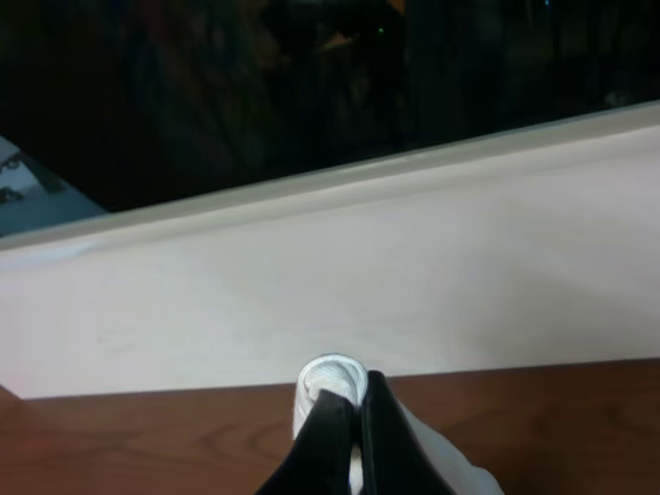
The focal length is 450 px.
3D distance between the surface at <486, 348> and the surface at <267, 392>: 39.3 centimeters
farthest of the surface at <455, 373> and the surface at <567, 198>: the surface at <455, 373>
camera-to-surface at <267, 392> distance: 80.8 centimeters
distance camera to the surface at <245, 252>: 60.1 centimeters
